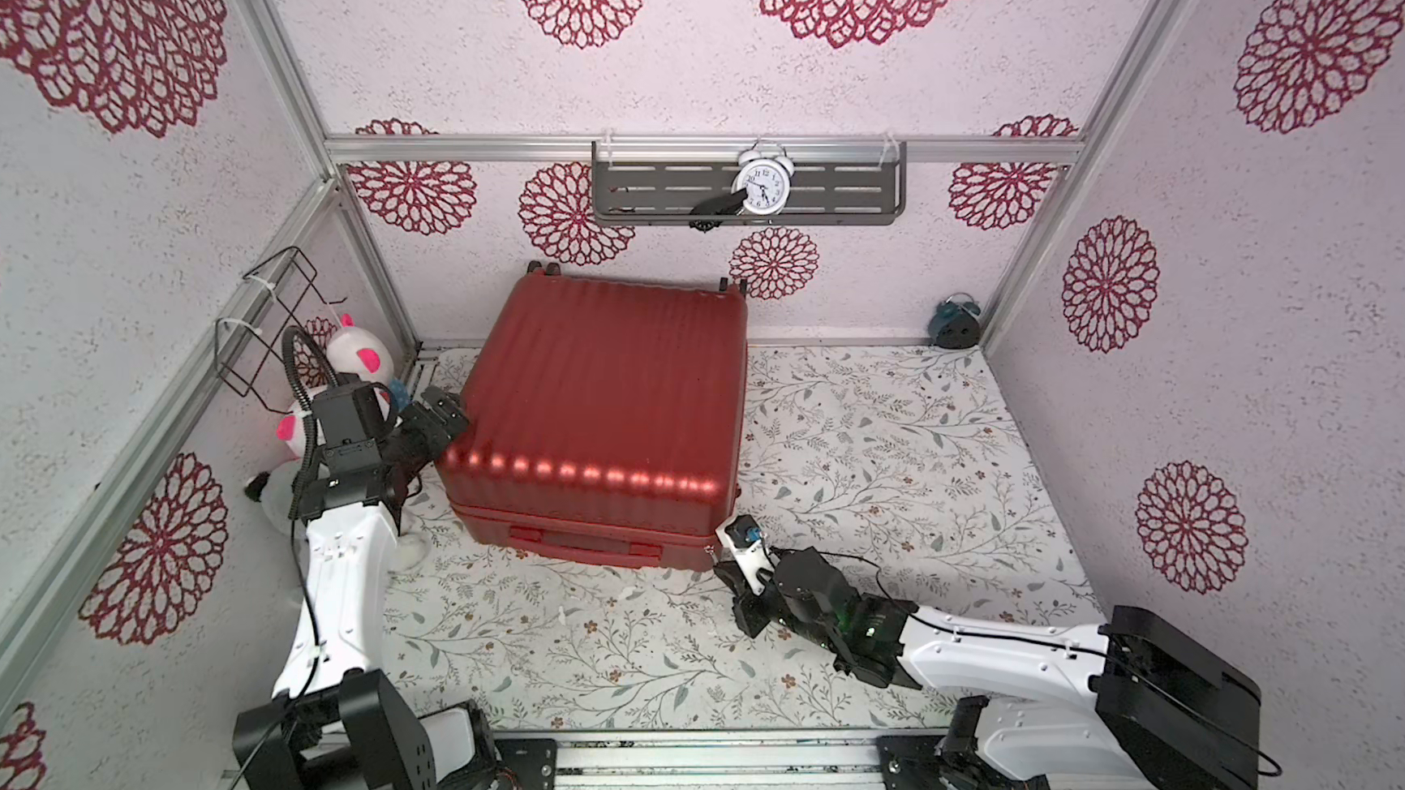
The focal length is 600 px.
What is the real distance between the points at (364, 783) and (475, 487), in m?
0.401
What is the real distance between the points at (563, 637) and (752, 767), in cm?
30.4
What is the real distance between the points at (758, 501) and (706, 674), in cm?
29.0
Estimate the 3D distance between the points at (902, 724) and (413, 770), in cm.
63.3
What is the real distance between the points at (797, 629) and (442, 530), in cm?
58.8
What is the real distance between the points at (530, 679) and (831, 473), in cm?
57.7
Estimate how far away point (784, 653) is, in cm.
85.3
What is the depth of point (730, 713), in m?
0.804
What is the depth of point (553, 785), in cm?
74.8
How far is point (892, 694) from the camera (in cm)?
81.8
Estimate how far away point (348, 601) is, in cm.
46.6
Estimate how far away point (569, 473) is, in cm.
75.3
